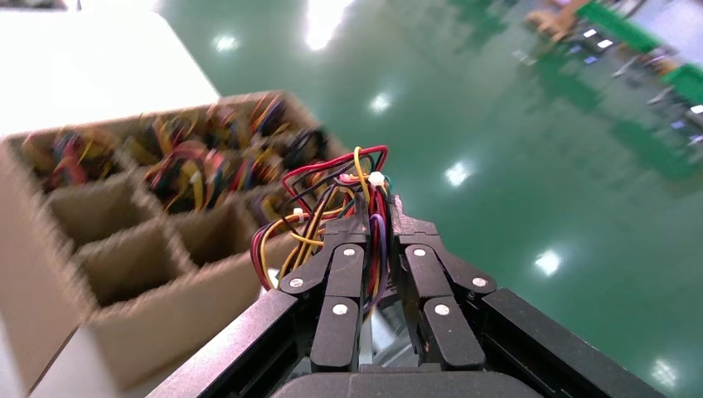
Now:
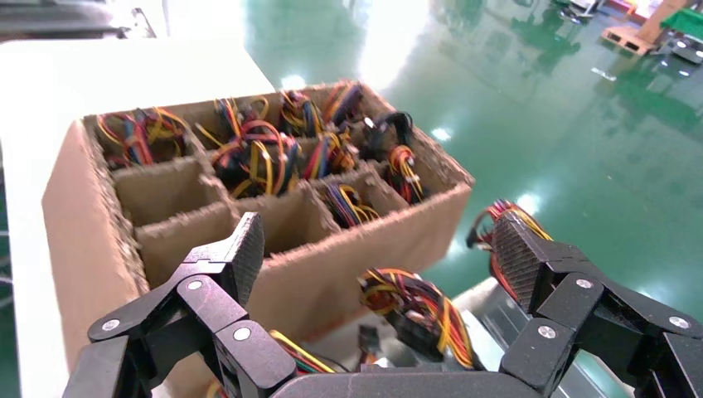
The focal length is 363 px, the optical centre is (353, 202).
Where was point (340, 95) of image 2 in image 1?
[264, 109]
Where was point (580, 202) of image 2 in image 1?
[496, 178]
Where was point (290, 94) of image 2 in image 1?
[216, 113]
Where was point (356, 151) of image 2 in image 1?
[279, 161]
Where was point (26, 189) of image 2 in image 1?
out of view
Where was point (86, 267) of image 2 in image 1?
[29, 288]
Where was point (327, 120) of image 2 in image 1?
[253, 133]
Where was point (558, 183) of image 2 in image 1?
[478, 160]
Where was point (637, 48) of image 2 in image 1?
[554, 34]
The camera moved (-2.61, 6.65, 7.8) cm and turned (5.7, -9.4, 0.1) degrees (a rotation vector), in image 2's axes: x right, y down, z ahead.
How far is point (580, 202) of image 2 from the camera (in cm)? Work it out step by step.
Match in image 1: (496, 178)
Lens distortion: small
Corrected for the turn = (496, 178) rotated by (-5.7, 9.4, -0.1) degrees = (570, 213)
Disparity in y = 213 - 202 = 11 px
Pixels from centre = 213 - 202 = 11 px
Depth = (focal length · move down - pixels from centre · move ahead) / disparity = (363 · 6.65 - 11 · 7.8) / 11 = (2413.95 - 85.8) / 11 = 2328.15 / 11 = 211.7 cm
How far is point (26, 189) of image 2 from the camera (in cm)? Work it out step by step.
Match in image 1: out of view, so can't triangulate
Depth ≈ 61.5 cm
